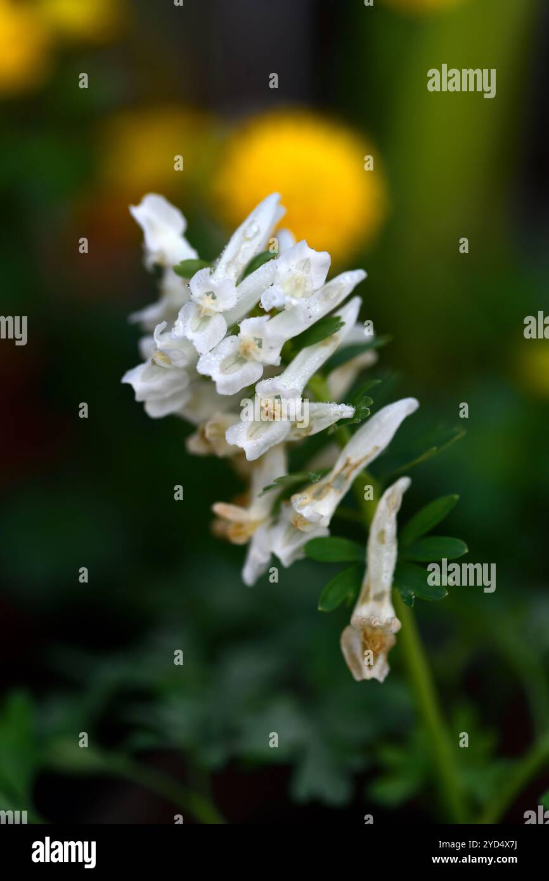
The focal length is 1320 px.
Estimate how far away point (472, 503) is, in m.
0.205
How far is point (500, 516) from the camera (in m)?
0.207
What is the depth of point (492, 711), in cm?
20.2
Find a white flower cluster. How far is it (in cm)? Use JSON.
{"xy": [242, 355], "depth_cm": 13.4}
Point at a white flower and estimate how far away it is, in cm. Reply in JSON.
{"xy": [376, 594], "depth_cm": 14.0}
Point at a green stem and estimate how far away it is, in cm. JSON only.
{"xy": [430, 713], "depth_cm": 15.3}
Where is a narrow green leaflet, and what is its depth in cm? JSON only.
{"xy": [416, 453], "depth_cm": 14.6}
